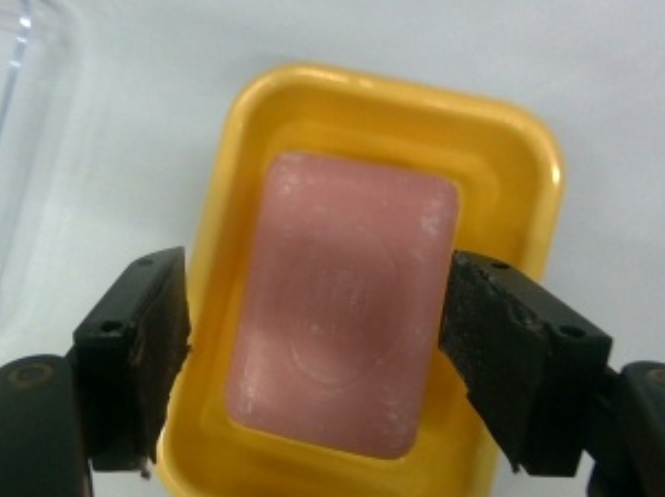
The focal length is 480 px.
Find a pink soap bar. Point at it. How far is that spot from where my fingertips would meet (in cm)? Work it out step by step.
Where the fingertips would meet: at (305, 291), depth ~ 11.2 cm
Pink soap bar: at (338, 326), depth ~ 12.5 cm
Forward = object depth - fingertip depth = 12.5 - 11.2 = 1.3 cm
Right of the fingertips ~ 0.9 cm
Down from the fingertips ~ 1.0 cm
Total distance = sqrt(forward**2 + right**2 + down**2) = sqrt(1.3**2 + 0.9**2 + 1.0**2) = 1.9 cm
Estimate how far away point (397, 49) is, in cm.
16.7
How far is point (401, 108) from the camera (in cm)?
13.2
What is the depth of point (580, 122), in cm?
16.0
